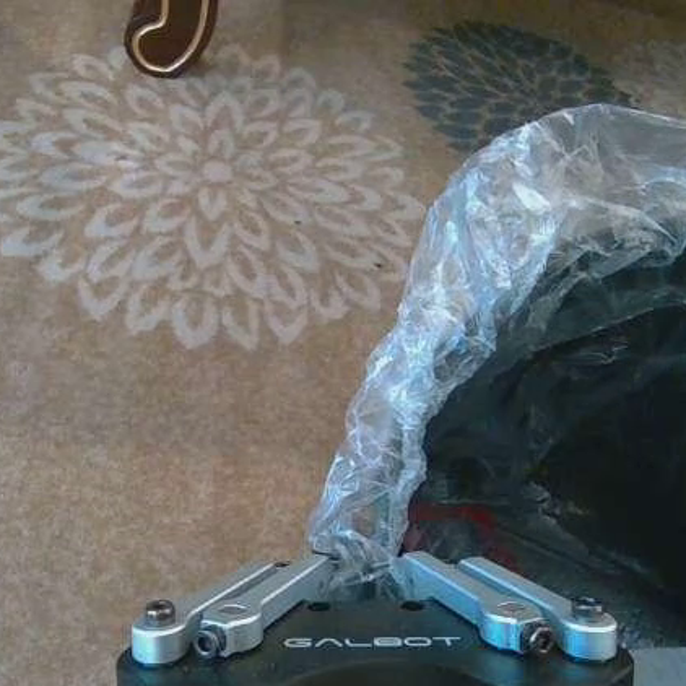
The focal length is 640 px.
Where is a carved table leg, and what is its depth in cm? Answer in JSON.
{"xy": [169, 31], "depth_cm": 68.5}
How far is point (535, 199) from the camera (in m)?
0.168
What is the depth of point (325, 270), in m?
0.639
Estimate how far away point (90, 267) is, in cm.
57.7
